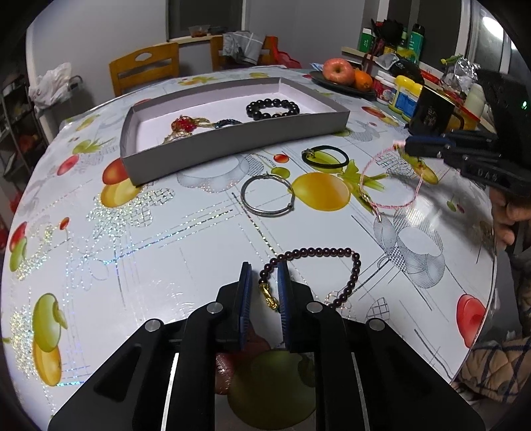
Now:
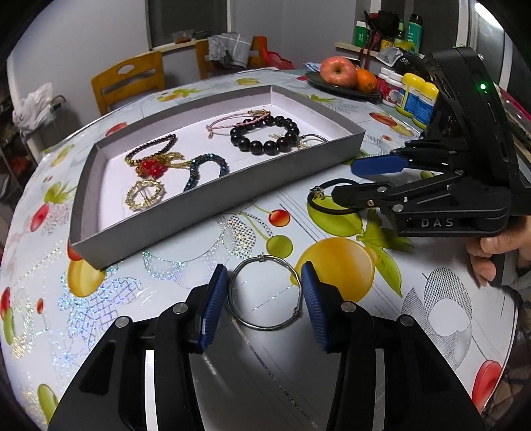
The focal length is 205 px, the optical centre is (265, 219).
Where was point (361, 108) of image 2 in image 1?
[355, 102]
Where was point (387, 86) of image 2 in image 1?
[381, 86]
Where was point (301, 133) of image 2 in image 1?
[301, 112]
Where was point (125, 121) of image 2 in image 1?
[150, 97]
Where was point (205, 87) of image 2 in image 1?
[222, 76]
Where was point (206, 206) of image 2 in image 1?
[230, 143]
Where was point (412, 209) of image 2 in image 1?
moved
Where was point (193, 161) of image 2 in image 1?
[217, 123]
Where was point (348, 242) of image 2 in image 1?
[330, 176]
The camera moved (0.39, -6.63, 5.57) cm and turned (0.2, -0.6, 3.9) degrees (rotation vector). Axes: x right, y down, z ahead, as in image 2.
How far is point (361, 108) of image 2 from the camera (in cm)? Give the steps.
In image 1: (355, 102)
Lens distortion: too large to triangulate
Depth by eye: about 34.7 cm
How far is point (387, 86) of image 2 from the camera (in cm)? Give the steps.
In image 1: (381, 86)
Lens distortion: too large to triangulate
Depth by eye: about 36.6 cm
